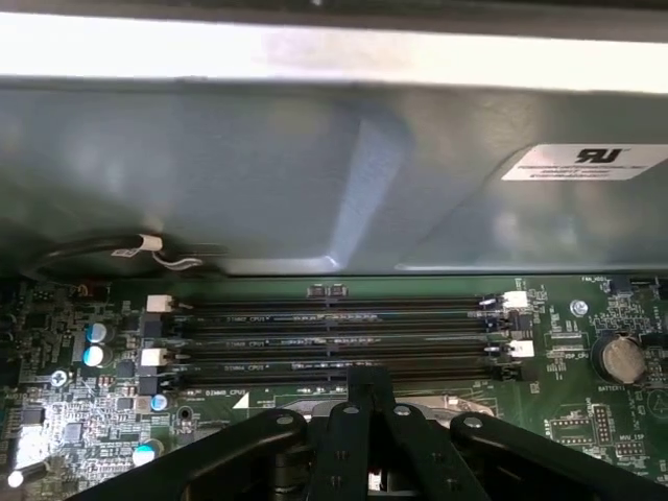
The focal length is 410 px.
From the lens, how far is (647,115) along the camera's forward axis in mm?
65

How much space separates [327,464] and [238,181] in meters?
0.065

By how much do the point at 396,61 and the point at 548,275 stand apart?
7.32 inches

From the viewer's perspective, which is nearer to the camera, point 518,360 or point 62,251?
point 62,251

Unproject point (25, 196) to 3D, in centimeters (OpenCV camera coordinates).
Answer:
(-7.4, -1.4, 9.8)

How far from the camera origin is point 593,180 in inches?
3.61

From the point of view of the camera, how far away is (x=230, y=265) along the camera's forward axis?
0.576ft

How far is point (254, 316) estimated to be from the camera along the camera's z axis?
178 mm

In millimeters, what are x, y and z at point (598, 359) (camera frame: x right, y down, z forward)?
(119, 47, 184)

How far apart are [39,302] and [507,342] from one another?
0.198 meters

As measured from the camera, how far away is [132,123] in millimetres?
70

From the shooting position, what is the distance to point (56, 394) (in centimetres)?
16.5

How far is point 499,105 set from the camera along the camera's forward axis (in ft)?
0.202

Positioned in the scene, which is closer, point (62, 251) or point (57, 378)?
point (62, 251)

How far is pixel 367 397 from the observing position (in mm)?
128

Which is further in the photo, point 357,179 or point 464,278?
point 464,278

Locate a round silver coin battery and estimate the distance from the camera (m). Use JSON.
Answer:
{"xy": [623, 358], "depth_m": 0.183}

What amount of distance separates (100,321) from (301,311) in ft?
0.277
